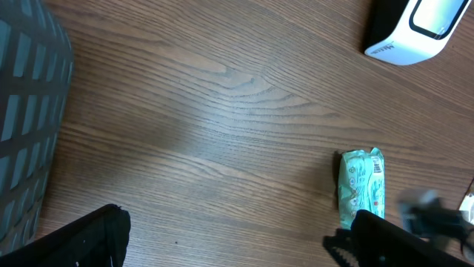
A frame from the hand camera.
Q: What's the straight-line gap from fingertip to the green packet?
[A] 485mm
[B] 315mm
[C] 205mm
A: B
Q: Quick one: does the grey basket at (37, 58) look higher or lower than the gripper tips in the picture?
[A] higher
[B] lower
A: A
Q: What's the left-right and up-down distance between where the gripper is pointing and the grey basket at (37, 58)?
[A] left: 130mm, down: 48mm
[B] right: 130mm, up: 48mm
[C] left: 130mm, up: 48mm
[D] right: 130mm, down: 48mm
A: C
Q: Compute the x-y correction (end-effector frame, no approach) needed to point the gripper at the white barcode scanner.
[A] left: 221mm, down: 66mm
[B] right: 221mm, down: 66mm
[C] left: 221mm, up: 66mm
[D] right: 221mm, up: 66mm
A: D
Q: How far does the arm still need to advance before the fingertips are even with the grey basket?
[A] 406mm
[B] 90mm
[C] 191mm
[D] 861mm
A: B
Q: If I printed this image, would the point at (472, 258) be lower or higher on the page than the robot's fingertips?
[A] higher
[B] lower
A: B
